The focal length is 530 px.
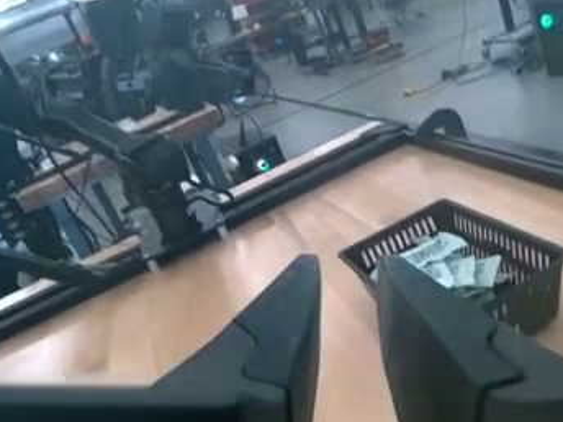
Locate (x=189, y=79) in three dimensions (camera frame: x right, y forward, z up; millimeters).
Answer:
(-94, 543, 134)

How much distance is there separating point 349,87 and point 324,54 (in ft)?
1.911

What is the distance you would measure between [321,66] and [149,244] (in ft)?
12.872

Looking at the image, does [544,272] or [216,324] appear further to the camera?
[216,324]

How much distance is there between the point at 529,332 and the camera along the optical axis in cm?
35.6

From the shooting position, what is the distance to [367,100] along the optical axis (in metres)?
3.603

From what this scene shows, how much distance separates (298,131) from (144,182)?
2751mm

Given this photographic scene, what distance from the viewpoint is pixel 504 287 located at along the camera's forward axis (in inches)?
15.74

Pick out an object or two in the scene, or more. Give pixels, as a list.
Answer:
- tray (522, 264)

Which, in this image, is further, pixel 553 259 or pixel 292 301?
pixel 553 259

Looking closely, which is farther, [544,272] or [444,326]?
[544,272]

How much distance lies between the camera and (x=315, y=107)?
3753mm

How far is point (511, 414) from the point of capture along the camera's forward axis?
2.28 inches

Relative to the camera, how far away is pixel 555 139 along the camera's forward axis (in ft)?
8.010

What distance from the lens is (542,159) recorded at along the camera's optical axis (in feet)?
1.833

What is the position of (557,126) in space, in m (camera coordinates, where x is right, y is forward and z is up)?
(1.357, 2.564, 0.415)

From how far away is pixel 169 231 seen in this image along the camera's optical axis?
0.750 metres

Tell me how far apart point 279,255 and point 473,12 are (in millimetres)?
4213
